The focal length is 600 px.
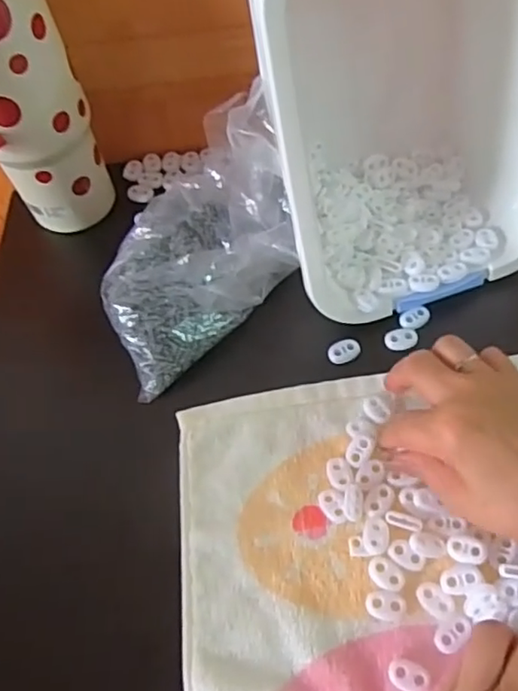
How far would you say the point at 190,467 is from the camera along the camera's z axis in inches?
15.43

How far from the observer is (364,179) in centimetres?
47.7

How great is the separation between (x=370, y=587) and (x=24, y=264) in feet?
1.226

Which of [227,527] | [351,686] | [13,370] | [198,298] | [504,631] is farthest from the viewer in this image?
[13,370]

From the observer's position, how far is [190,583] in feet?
1.158

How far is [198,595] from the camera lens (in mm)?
348

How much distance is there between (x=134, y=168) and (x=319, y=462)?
1.071 ft

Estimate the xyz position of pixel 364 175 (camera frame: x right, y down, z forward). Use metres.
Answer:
(0.085, -0.135, 0.479)

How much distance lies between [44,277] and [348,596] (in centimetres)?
35.5

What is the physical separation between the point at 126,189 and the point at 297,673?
1.347 ft

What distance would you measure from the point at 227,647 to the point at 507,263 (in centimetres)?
31.9

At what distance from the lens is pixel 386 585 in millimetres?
335

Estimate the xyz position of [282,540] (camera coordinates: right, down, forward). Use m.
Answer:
(0.015, 0.118, 0.359)

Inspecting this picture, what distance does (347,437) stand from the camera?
0.386 metres

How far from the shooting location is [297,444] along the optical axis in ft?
1.282

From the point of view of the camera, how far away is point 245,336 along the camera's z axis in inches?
17.88

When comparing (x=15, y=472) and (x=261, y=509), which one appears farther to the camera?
(x=15, y=472)

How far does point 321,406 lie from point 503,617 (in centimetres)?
16.6

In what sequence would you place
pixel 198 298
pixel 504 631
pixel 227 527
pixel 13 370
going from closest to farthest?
pixel 504 631
pixel 227 527
pixel 198 298
pixel 13 370

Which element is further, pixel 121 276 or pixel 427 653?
pixel 121 276

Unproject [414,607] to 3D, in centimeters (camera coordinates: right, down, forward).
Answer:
(8.8, 14.8, 32.9)

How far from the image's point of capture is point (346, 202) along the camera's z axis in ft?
1.483

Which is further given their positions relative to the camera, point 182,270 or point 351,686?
point 182,270
